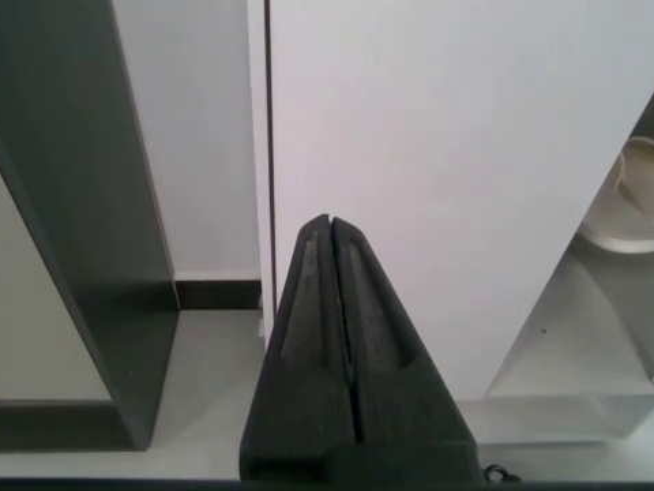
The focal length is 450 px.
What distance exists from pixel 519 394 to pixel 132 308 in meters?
0.488

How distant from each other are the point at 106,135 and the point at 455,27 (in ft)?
1.204

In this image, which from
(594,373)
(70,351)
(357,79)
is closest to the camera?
(357,79)

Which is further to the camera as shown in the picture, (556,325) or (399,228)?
(556,325)

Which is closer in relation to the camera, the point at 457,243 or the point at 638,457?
the point at 457,243

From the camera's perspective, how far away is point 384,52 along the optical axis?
26.7cm

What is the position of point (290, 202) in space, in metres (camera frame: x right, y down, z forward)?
(-0.028, -0.032, 0.334)

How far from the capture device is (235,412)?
0.641m

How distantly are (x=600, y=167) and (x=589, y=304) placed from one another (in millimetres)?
393

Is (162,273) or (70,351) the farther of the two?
(162,273)

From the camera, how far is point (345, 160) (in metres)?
0.313

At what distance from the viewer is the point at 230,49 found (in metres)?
0.509

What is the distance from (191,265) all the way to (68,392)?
11.11 inches

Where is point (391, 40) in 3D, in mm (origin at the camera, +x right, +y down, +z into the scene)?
(37, -120, 263)

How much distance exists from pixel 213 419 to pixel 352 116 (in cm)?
51.4

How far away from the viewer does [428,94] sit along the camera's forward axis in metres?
0.285

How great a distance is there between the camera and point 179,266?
716 mm

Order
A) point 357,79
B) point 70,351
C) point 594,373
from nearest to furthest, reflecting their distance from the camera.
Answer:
point 357,79
point 70,351
point 594,373

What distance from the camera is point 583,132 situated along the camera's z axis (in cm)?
31.1

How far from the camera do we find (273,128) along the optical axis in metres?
0.295

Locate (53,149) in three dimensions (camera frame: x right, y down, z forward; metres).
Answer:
(-0.230, -0.081, 0.354)

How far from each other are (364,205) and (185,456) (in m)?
0.468

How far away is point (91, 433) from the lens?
0.557m
